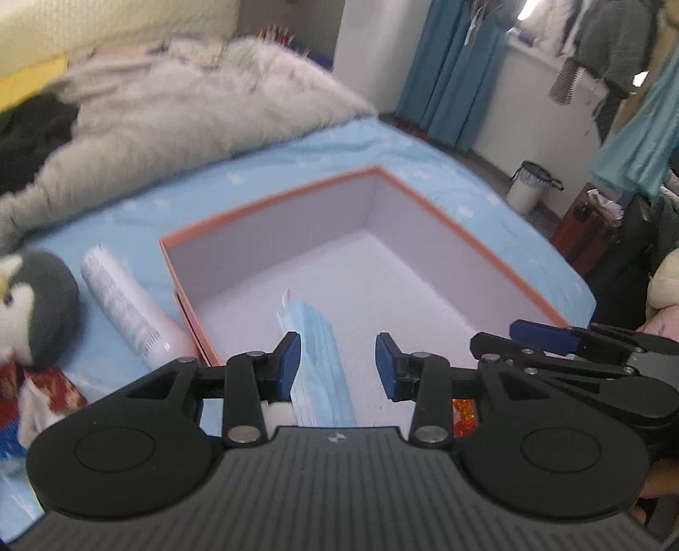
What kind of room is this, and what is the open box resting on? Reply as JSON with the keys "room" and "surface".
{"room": "bedroom", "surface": "bed"}
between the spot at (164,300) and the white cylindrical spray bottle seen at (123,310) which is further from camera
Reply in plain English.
The spot at (164,300) is further.
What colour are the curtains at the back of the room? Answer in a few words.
Blue
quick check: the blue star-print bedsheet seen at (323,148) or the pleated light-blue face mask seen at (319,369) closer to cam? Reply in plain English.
the pleated light-blue face mask
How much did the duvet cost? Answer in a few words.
Can't tell from the photo
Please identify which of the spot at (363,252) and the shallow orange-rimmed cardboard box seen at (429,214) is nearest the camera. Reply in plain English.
The closer one is the shallow orange-rimmed cardboard box seen at (429,214).
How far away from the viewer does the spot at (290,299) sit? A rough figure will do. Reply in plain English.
Close to 39 cm.
